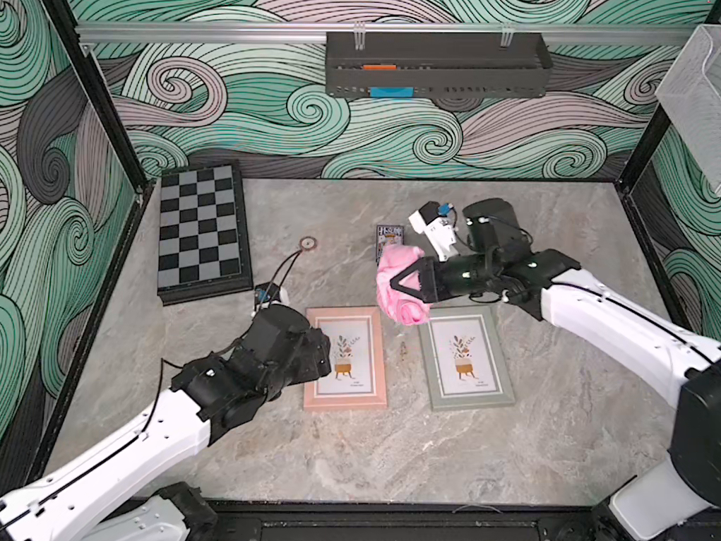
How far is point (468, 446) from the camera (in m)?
0.847
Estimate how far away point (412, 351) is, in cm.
95.6
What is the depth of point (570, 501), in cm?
79.6
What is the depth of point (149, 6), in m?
0.951
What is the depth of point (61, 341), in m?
0.963
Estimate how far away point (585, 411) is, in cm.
88.2
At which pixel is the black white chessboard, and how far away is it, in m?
(203, 244), 1.066 m
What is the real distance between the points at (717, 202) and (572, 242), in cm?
27.3
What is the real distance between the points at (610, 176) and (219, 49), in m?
0.963
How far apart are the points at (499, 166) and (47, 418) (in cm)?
107.1
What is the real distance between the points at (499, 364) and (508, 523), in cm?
24.9
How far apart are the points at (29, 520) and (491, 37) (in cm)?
95.0
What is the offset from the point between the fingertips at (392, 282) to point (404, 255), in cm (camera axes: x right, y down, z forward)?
1.7, -4.4, -2.3
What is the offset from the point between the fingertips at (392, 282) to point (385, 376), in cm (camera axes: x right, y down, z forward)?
-0.7, 17.6, 8.6
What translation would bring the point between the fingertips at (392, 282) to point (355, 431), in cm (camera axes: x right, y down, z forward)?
-5.9, 25.6, 4.2
